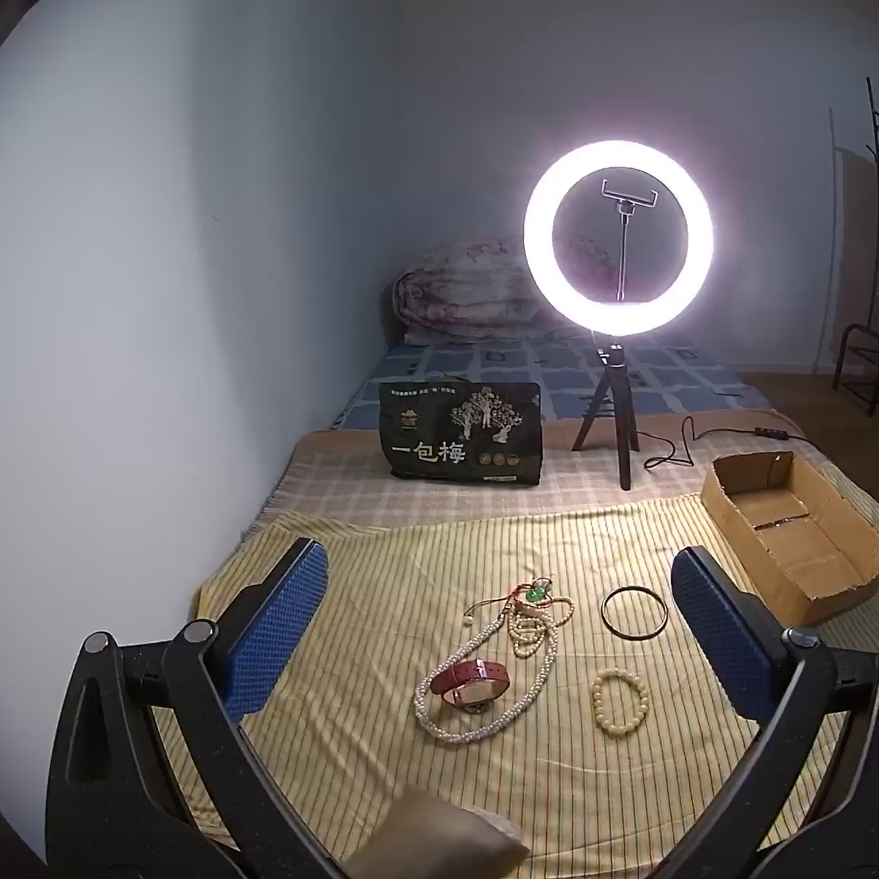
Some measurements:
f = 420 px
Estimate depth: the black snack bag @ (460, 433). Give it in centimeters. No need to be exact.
Roughly 59 cm.
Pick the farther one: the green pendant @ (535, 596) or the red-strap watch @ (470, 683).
The green pendant, I'd say.
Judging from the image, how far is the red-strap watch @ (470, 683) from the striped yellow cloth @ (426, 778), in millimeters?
95 mm or so.
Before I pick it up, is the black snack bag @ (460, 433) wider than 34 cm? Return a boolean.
false
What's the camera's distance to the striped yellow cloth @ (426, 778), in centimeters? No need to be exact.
It's about 24 cm away.
